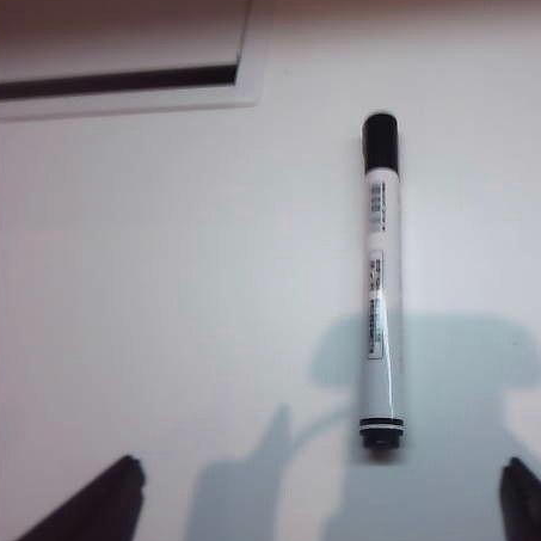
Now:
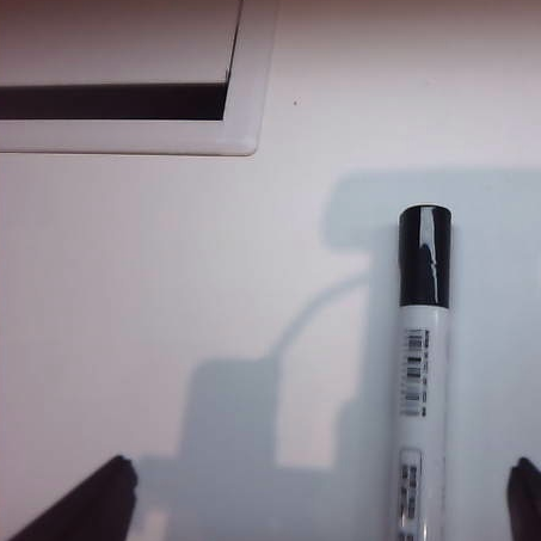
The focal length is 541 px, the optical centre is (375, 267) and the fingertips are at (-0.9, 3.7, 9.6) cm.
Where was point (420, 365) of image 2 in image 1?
[380, 202]
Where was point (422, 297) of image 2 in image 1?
[379, 164]
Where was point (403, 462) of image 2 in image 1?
[370, 261]
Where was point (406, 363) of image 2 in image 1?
[370, 203]
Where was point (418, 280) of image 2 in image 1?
[377, 154]
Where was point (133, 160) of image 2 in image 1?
[163, 115]
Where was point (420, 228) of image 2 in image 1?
[377, 125]
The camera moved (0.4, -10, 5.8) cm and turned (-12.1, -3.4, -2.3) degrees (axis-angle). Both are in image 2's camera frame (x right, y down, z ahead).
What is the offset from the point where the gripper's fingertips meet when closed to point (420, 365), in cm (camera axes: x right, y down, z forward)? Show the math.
Match in image 1: (380, 202)
Lens distortion: small
Without the rotation = (380, 202) rotated by (12.1, 3.4, 2.3) degrees = (418, 82)
Parallax in y = 82 - 365 = -283 px
Pixels from centre = 82 - 267 = -185 px
Depth = (focal length × move down - pixels from centre × move ahead) / parallax = (541 × (-10) - (-185) × 5.8) / (-283) = (-5410 - (-1073)) / (-283) = -4337 / (-283) = 15.3 cm
Right of the camera = (x - centre x) × depth / focal length = (420 - 375) × 15.3 / 541 = 1.3 cm
Down from the camera = (y - centre y) × depth / focal length = (365 - 267) × 15.3 / 541 = 2.8 cm
Offset = (right, down, depth) - fingertips = (1.3, 2.8, 15.3) - (-0.9, 3.7, 9.6) = (2.2, -0.9, 5.7) cm
If I closed now, would that point be between the fingertips? no
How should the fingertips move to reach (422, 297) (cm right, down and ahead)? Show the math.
Match in image 1: (379, 164)
Lens distortion: small
Without the rotation = (379, 164) rotated by (12.1, 3.4, 2.3) degrees = (419, 39)
Parallax in y = 39 - 297 = -258 px
Pixels from centre = 39 - 267 = -228 px
Depth = (focal length × move down - pixels from centre × move ahead) / parallax = (541 × (-10) - (-228) × 5.8) / (-258) = (-5410 - (-1322.4)) / (-258) = -4087.6 / (-258) = 15.8 cm
Right of the camera = (x - centre x) × depth / focal length = (422 - 375) × 15.8 / 541 = 1.4 cm
Down from the camera = (y - centre y) × depth / focal length = (297 - 267) × 15.8 / 541 = 0.9 cm
Offset = (right, down, depth) - fingertips = (1.4, 0.9, 15.8) - (-0.9, 3.7, 9.6) = (2.3, -2.8, 6.2) cm
If I closed now, would that point be between the fingertips? no
